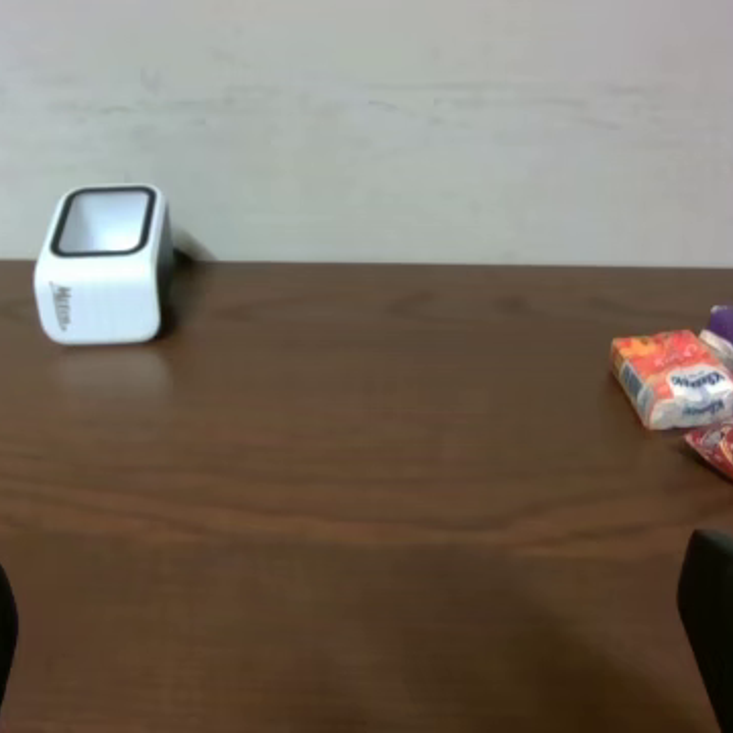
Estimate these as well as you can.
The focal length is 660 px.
gap fingertips the orange pack at (683,389) (centimeters)	35
